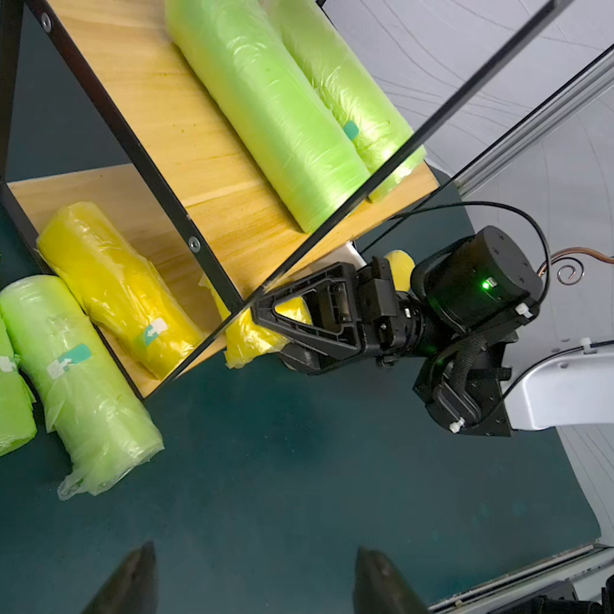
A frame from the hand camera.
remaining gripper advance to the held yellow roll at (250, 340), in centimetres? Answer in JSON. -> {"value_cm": 18.3}
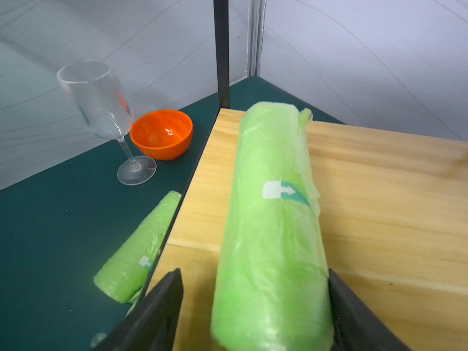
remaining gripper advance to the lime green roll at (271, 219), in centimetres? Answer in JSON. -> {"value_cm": 0.5}
